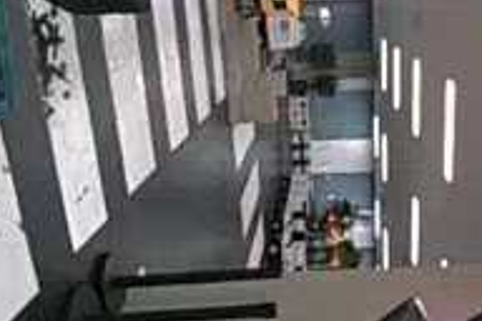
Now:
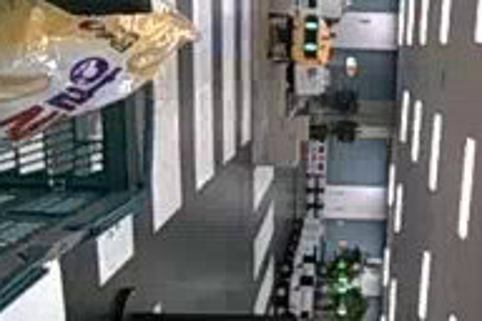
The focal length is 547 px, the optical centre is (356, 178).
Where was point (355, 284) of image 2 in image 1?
[347, 237]
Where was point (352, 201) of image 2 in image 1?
[339, 155]
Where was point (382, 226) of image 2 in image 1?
[371, 178]
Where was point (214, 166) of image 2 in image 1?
[188, 126]
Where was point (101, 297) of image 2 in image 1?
[77, 263]
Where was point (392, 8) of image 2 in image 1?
out of view
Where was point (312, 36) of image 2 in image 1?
out of view
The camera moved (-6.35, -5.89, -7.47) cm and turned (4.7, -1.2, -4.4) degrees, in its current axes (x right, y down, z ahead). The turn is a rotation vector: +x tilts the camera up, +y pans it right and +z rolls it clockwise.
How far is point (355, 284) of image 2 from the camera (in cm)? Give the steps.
Match in image 1: (347, 237)
Lens distortion: small
Without the rotation = (347, 237) rotated by (-4.7, 1.2, 4.4) degrees = (352, 282)
Disparity in x = 352 − 355 = -3 px, too small to triangulate
Estimated depth ≈ 1053.1 cm
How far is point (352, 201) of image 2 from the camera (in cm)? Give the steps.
Match in image 1: (339, 155)
Lens distortion: small
Without the rotation = (339, 155) rotated by (-4.7, 1.2, 4.4) degrees = (351, 199)
Disparity in y = 199 − 201 = -2 px, too small to triangulate
Estimated depth ≈ 1165.3 cm
